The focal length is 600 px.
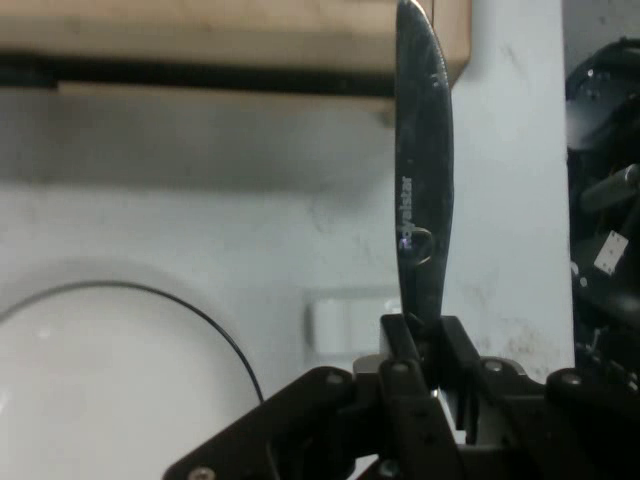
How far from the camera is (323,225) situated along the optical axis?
0.377 metres

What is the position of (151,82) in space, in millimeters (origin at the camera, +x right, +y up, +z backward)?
(-90, 84, -324)

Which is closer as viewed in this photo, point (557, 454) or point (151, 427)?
point (557, 454)

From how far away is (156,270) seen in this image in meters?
0.372

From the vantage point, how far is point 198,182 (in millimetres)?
379

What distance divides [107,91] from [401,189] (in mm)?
214

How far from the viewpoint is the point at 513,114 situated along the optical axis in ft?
1.274

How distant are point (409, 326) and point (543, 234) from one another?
9.13 inches

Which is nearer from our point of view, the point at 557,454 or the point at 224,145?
the point at 557,454

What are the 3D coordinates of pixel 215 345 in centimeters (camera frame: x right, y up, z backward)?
(-6.2, -6.3, -35.9)

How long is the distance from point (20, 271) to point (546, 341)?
32.1 cm

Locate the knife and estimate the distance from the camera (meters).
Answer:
[422, 191], 0.177 meters

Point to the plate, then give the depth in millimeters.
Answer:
(101, 380), 360 millimeters

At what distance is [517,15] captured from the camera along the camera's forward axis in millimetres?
398

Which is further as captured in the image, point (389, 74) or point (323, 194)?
point (323, 194)

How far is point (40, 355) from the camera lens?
1.171 feet

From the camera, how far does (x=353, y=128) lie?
15.17 inches

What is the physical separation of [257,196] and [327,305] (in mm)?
83

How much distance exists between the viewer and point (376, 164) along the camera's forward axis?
1.255 ft
